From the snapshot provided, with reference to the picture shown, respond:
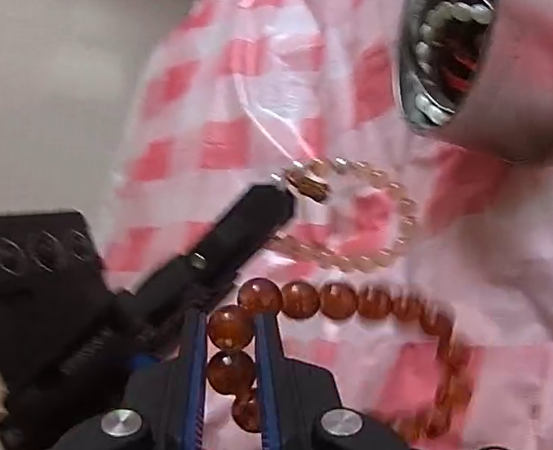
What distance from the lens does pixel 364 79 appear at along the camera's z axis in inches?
14.08

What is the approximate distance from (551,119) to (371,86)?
20.5 cm

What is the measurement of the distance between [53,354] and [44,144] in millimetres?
755

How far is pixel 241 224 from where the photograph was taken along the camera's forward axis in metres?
0.188

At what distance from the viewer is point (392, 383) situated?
21.9 cm

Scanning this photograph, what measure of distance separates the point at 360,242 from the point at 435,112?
0.451 ft

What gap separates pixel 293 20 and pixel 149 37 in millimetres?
477

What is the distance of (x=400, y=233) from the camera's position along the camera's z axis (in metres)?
0.276

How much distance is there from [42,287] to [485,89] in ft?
0.704

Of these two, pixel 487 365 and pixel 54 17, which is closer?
pixel 487 365

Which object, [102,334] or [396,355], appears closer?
[102,334]

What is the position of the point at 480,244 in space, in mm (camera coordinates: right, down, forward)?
(83, 8, 192)

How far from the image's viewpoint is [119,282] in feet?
1.784

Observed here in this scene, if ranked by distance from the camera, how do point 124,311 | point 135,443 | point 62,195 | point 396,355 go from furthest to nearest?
1. point 62,195
2. point 396,355
3. point 124,311
4. point 135,443

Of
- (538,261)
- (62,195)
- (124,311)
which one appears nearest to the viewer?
(538,261)

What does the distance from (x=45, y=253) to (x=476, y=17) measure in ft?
0.775

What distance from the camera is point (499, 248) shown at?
0.179m

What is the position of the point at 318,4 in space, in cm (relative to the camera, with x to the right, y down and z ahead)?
(4.9, -23.5, 50.2)

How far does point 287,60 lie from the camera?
509 millimetres

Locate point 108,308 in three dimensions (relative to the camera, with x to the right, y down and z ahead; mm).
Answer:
(-61, 31, 175)

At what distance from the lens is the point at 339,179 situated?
0.373m

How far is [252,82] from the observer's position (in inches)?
20.37
